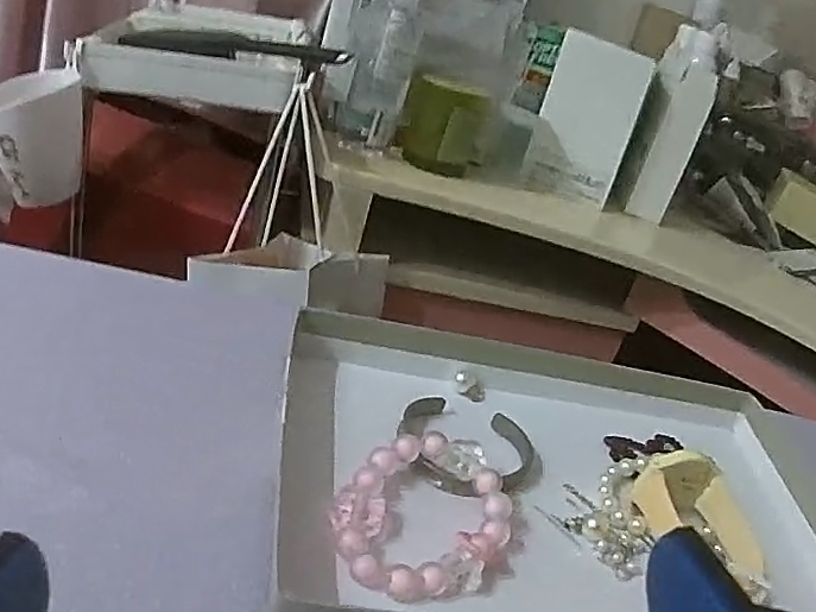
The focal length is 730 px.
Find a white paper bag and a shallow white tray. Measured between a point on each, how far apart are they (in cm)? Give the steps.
White paper bag: at (296, 273), depth: about 64.4 cm
Shallow white tray: at (355, 374), depth: about 38.9 cm
Offset across the image: about 9.2 cm
Depth offset = 64.4 - 38.9 = 25.5 cm
Total distance = sqrt(offset across the image^2 + depth offset^2) = sqrt(9.2^2 + 25.5^2) = 27.1 cm
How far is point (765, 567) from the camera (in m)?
0.322
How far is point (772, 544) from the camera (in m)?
0.340
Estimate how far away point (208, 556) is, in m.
0.267
